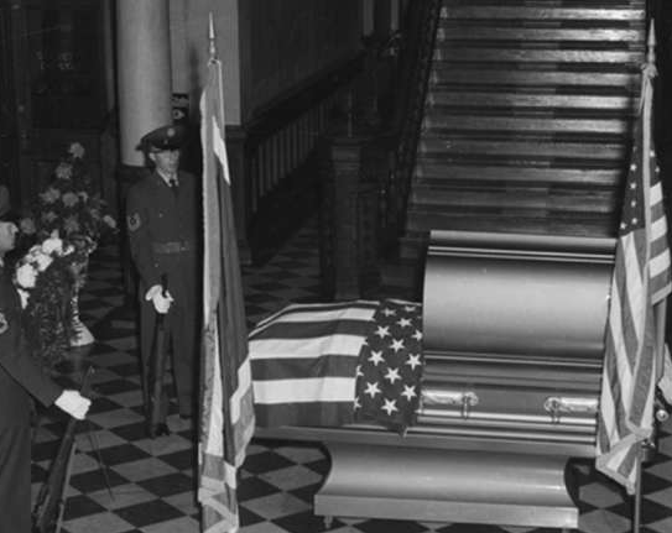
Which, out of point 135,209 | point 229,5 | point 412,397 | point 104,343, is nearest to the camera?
point 412,397

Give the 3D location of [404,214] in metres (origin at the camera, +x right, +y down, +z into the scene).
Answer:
(0.57, -0.44, 13.46)

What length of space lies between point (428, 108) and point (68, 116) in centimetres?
419

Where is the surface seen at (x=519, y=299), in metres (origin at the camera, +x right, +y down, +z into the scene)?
(0.97, 0.18, 8.44)

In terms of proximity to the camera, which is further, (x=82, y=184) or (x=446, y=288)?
(x=82, y=184)

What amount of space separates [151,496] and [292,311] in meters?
1.43

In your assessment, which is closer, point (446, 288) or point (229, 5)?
point (446, 288)

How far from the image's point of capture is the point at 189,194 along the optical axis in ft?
34.5

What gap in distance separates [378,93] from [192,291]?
10147 mm

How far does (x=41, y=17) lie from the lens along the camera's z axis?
16217 millimetres

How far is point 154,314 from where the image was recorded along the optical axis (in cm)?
1061

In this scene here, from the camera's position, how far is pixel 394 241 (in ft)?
43.2

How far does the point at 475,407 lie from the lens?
841 centimetres

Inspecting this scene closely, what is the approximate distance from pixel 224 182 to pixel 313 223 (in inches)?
379

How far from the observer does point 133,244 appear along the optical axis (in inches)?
407

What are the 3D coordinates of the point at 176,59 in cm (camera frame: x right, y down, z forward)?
(-150, -195, 1527)

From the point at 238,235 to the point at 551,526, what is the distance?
722cm

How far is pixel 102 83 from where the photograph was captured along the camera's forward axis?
1620cm

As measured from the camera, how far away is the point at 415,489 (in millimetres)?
8644

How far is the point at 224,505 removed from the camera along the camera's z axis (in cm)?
803

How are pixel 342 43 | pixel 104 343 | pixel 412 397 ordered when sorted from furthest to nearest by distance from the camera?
pixel 342 43
pixel 104 343
pixel 412 397

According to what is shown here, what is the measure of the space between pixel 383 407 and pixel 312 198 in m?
9.59

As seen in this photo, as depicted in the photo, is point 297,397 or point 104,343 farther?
point 104,343
